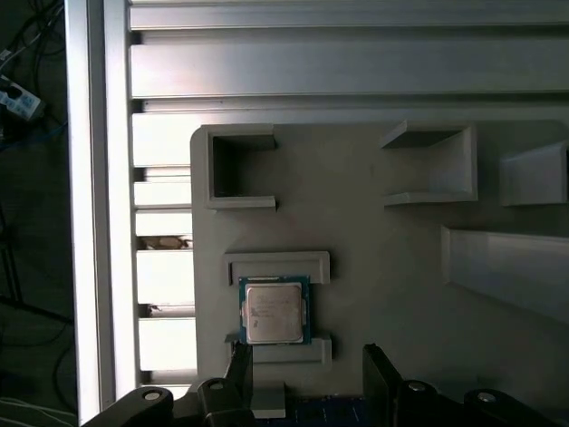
Answer this for the image: the point at column 237, row 325 closer to the camera than the point at column 27, row 62? Answer in JSON. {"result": true}
Length of the straight line joining the point at column 184, row 187 and the point at column 300, row 49 in cm? Roughly is fine. Answer in JSON. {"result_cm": 10}
So how far away from us is the point at column 172, row 143 in this picture in cm? Roughly is fine. Answer in JSON. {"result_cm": 21}
